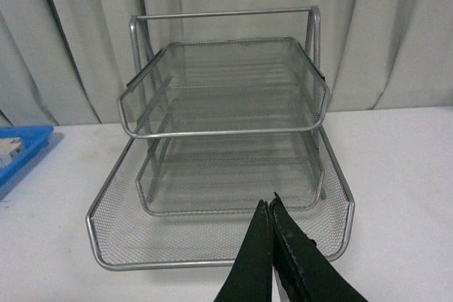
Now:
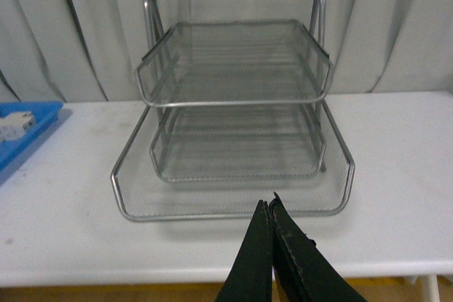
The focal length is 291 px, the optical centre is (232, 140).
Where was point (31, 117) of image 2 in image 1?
[19, 143]
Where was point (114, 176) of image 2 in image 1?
[90, 217]
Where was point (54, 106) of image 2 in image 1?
[45, 131]
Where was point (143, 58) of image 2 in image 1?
[127, 84]
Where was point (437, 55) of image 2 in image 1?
[441, 70]
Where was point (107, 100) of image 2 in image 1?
[100, 122]
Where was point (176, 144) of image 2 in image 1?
[168, 170]
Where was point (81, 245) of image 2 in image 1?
[60, 288]
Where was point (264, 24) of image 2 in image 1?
[258, 43]
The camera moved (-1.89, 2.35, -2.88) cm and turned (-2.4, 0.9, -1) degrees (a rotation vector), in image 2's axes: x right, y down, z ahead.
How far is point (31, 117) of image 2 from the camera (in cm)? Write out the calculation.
Same point in image 1: (19, 143)
Lens distortion: small
Without the rotation = (19, 143) rotated by (2.4, -0.9, 1) degrees = (12, 127)
Shift in x = 12 - 31 = -19 px
Pixels from centre = 12 - 232 = -220 px
Depth = (focal length × move right - pixels from centre × move ahead) / shift = (291 × (-1.89) - (-220) × (-2.88)) / (-19) = (-549.99 - 633.6) / (-19) = -1183.59 / (-19) = 62.3 cm
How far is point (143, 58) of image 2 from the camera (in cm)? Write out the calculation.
Same point in image 1: (127, 84)
Lens distortion: small
Without the rotation = (127, 84) rotated by (2.4, -0.9, 1) degrees = (122, 69)
Shift in x = 122 - 143 = -21 px
Pixels from centre = 122 - 232 = -110 px
Depth = (focal length × move right - pixels from centre × move ahead) / shift = (291 × (-1.89) - (-110) × (-2.88)) / (-21) = (-549.99 - 316.8) / (-21) = -866.79 / (-21) = 41.3 cm
